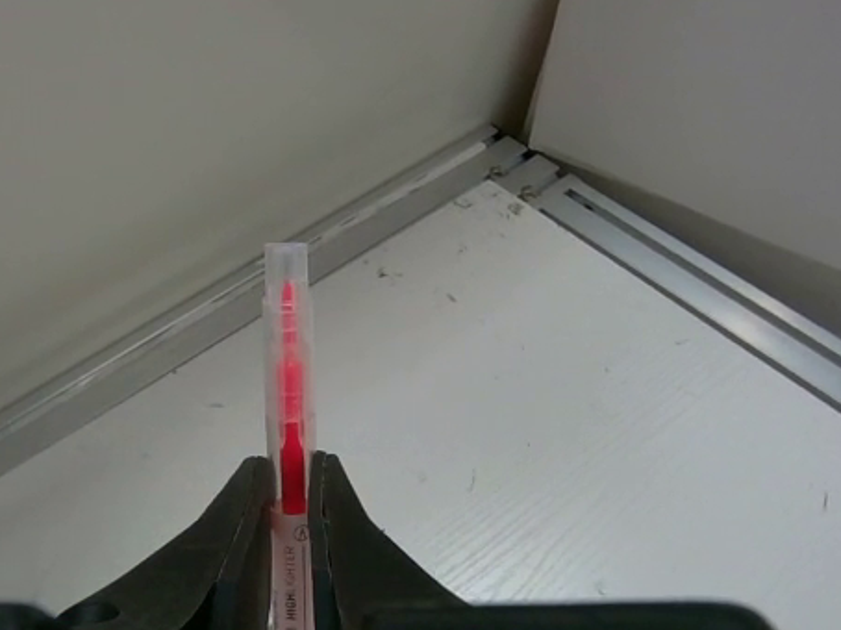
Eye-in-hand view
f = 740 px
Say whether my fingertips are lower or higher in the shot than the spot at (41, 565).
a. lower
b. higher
b

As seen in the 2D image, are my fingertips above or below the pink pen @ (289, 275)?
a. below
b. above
a

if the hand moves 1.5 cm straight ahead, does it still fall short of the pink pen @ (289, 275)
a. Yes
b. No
a

